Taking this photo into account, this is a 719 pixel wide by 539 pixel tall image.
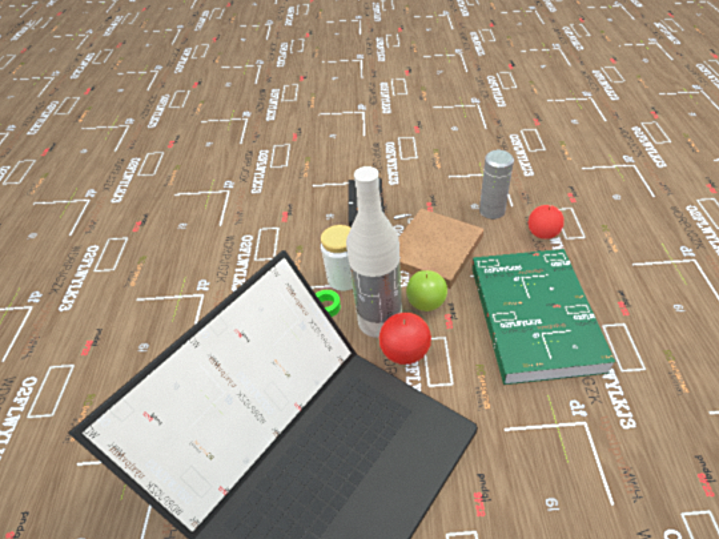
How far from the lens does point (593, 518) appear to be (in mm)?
613

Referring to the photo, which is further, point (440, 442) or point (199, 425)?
point (440, 442)

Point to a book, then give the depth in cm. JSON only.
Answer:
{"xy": [539, 317], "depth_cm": 79.7}

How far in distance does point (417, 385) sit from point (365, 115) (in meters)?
0.808

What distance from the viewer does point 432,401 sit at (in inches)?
29.00

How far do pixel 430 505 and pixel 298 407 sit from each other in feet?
0.752

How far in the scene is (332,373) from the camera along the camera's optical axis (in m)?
0.776

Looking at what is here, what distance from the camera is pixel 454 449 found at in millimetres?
683

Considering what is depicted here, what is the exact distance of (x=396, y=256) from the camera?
2.384ft

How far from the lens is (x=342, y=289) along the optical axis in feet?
2.981

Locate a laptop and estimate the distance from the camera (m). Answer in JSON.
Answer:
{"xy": [282, 453], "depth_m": 0.706}

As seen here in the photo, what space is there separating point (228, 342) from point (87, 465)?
28.1cm

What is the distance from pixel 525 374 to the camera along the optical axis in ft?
2.431

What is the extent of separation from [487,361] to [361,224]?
0.998 feet

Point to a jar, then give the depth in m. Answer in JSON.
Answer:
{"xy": [337, 257], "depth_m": 0.851}

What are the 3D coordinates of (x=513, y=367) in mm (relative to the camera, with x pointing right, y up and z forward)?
(231, -147, 738)

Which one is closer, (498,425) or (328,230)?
(498,425)

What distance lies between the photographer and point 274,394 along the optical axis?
0.716 metres

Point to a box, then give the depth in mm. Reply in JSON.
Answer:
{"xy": [437, 245], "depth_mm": 943}

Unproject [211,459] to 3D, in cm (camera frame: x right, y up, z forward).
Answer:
(-18.7, -24.2, 65.7)

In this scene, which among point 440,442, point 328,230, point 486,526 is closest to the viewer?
point 486,526
